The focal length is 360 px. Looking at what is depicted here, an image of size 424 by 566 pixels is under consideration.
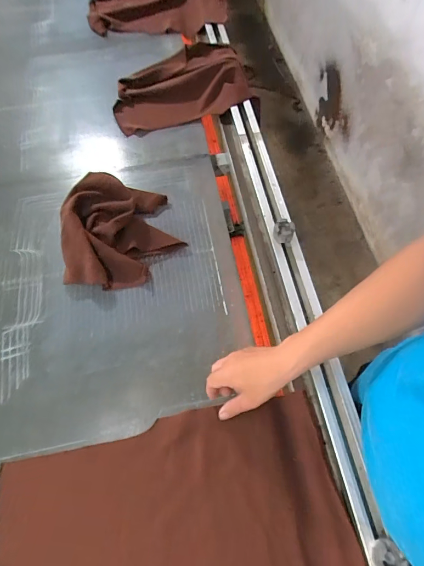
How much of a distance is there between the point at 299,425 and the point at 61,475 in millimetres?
361

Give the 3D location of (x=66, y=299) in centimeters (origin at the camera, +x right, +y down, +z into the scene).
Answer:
(-26.3, 3.0, 66.0)

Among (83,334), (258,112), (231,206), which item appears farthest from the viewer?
(258,112)

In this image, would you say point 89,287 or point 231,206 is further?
point 231,206

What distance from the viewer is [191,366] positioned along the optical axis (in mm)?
596

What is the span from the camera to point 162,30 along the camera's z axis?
976mm

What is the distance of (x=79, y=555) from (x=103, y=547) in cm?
3.3

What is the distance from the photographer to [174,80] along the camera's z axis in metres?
0.875

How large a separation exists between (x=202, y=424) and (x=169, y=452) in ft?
0.209

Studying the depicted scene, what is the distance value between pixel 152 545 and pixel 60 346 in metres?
0.333

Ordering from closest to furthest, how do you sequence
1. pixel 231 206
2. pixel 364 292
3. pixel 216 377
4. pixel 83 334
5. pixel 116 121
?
pixel 364 292 → pixel 216 377 → pixel 83 334 → pixel 116 121 → pixel 231 206

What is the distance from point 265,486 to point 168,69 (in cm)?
93.3

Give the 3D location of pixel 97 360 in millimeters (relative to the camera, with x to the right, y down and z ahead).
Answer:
(-192, 130, 611)

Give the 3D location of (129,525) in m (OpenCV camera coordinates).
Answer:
(-0.116, 0.345, 0.517)

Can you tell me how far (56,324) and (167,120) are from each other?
0.542 meters

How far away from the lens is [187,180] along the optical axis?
2.548 ft

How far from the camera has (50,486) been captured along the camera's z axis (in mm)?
529

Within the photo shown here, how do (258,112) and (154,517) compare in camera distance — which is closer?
(154,517)

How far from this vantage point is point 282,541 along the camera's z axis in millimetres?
508

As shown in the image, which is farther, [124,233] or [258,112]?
[258,112]

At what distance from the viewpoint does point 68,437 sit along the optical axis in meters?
0.559

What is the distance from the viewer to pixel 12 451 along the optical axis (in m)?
0.554

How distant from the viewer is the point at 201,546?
50.8 cm
